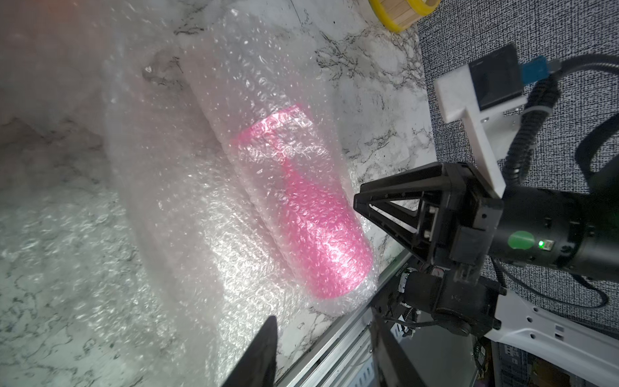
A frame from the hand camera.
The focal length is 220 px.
Input: Judging from the image, how far is the surface at (490, 41) from the surface at (173, 340), in inches? Reply in plain English.
Output: The distance is about 26.9 inches.
Input: what is distance of the surface at (133, 255) to the camera
I need it in inches. Reply in plain English.
Output: Approximately 7.3 inches.
Input: Is the surface at (160, 29) nearer than 5.3 inches to the camera or not? Return a boolean.
Output: False
Input: At what distance from the camera does the surface at (403, 188) appear, in inches? Reply in plain English.
Output: The surface at (403, 188) sits about 7.3 inches away.
Input: How much distance separates the camera from the surface at (173, 340), in inches? Reply in plain English.
Output: Estimated at 7.9 inches.
Input: Which is farther from the spot the photo was taken from, the surface at (461, 115) or the surface at (490, 41)? Reply in plain English.
Output: Looks like the surface at (490, 41).
Input: Estimate depth: the surface at (420, 226). I need it in inches. Reply in plain English.
Output: The surface at (420, 226) sits about 6.9 inches away.
